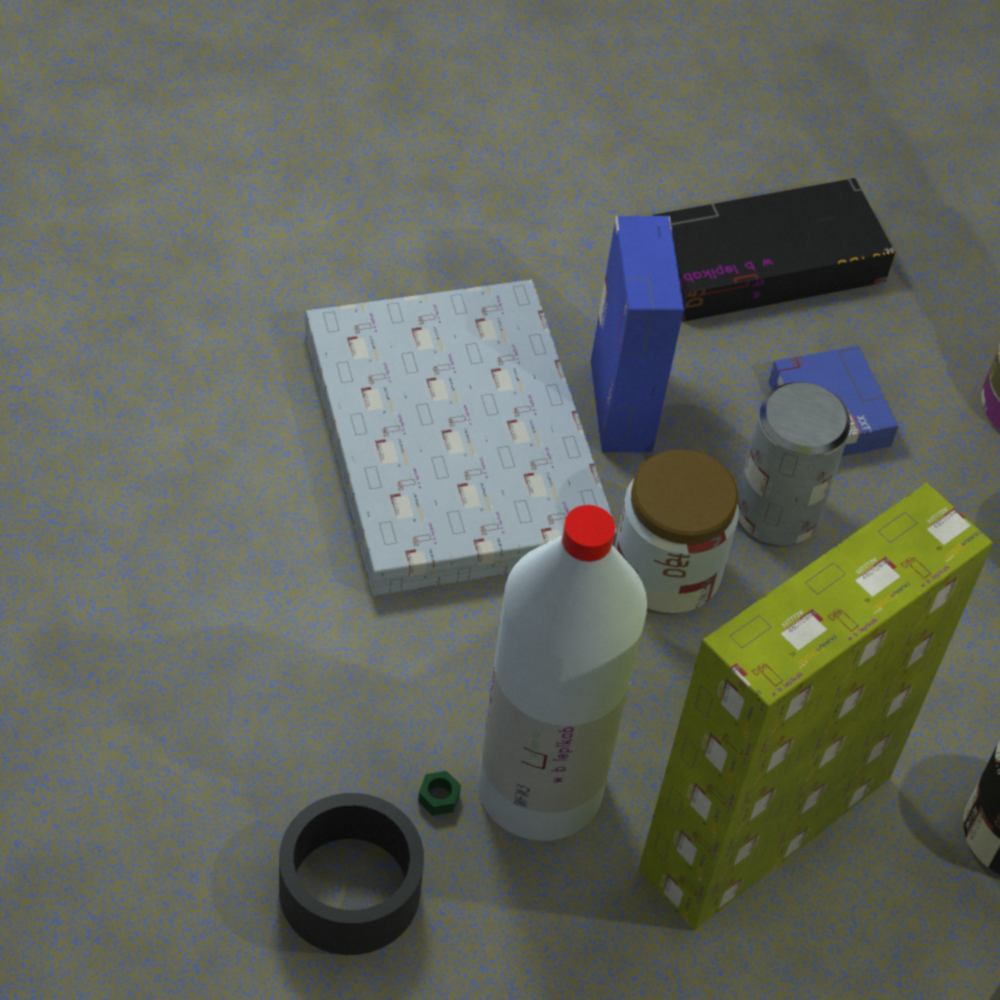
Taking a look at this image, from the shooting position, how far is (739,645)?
1344mm

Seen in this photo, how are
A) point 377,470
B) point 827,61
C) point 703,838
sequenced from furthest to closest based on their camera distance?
point 827,61, point 377,470, point 703,838

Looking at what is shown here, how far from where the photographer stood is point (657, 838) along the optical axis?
1.530 metres

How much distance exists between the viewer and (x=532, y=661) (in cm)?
141.8

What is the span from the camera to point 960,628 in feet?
5.640

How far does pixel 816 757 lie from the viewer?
1.466 metres

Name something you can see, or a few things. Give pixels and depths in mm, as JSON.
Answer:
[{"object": "can", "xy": [792, 462], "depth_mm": 1663}]

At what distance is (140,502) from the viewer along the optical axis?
5.666ft

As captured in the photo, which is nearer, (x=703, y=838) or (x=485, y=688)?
(x=703, y=838)

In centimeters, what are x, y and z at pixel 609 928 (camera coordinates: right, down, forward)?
(7.3, 28.6, 155.4)

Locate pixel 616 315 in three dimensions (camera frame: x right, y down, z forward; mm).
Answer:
(85, -135, 1707)

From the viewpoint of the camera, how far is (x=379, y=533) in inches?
66.44

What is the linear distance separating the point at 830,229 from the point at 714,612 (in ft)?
1.216

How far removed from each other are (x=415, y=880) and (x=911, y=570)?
0.384 metres

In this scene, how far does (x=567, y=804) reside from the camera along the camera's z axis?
1.551 metres

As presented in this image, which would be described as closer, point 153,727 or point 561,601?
point 561,601

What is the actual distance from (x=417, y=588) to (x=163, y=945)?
0.330 meters

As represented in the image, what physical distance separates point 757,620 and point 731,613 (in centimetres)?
35.6
